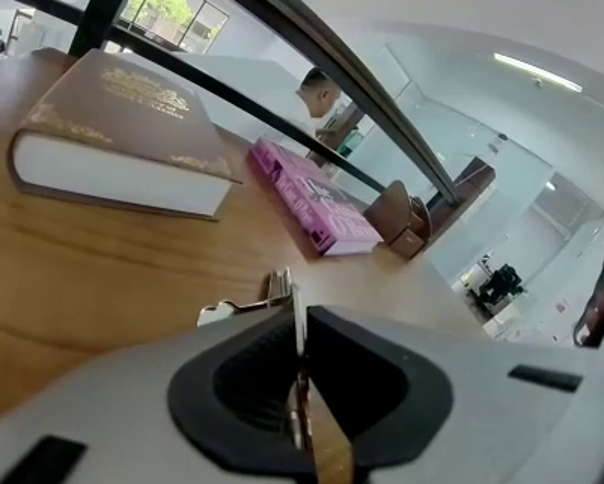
Is it the case that the point at (413, 219) lies farther from the camera than the point at (363, 39)? Write 1 for yes and 0 for no.
0

the depth at the point at (440, 73)? A rough figure will do.
About 2.9 metres from the camera.

How far is it from the point at (363, 39) over to the point at (261, 257)? A rough figure will do.
I get 3.6 metres.

